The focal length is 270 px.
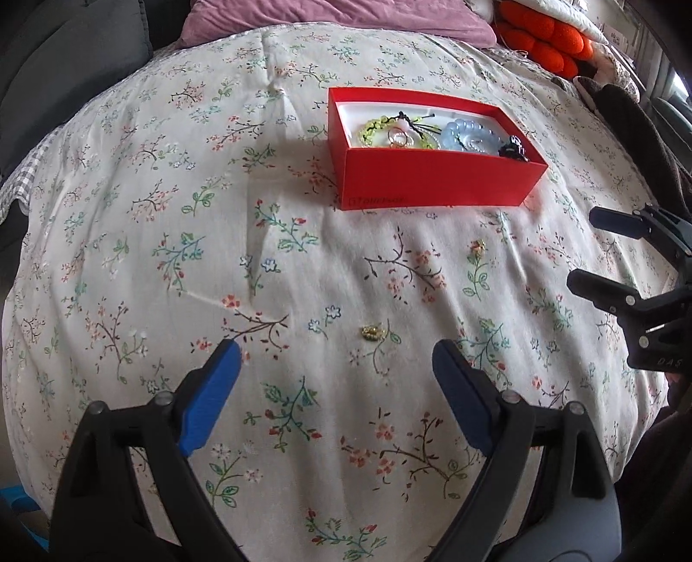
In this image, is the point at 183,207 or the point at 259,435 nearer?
the point at 259,435

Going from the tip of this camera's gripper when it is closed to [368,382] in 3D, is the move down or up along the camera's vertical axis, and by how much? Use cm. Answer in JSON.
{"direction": "down", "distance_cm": 2.6}

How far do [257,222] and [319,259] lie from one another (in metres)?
0.052

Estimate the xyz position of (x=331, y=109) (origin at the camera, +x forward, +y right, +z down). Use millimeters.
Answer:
(185, -3, -130)

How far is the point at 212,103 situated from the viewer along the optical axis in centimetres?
26.0

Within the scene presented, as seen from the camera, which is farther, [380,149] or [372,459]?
[380,149]

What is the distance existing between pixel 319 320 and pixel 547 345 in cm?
17.1

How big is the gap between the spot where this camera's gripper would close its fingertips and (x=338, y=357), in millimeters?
19

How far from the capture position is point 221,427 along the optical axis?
4.70 inches

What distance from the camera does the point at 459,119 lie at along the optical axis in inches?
7.45

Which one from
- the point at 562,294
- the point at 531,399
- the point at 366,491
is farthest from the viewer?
the point at 562,294

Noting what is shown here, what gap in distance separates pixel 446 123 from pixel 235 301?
0.226 meters

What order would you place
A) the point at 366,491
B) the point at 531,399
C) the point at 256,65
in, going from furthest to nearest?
the point at 256,65, the point at 531,399, the point at 366,491

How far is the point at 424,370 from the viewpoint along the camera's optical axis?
0.140 meters

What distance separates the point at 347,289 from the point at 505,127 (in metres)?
0.231

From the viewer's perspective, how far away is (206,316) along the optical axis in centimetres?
14.8

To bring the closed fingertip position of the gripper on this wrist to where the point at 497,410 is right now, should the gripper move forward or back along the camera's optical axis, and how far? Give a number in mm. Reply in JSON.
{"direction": "back", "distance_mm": 67}

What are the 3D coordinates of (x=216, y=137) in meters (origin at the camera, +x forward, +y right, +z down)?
(0.223, -0.119, -0.135)

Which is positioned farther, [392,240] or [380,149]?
[392,240]

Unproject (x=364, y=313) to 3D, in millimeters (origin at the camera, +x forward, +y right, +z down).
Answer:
(158, 18, 25)

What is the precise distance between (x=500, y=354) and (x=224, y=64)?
1.518 ft

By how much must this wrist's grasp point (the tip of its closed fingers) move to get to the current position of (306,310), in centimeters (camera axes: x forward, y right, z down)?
(2.5, -1.6, -1.2)

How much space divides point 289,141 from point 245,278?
0.459ft

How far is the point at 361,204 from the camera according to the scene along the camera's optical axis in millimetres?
190

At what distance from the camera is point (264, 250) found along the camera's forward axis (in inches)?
6.65

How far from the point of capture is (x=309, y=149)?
21.9cm

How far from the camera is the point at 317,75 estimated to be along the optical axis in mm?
271
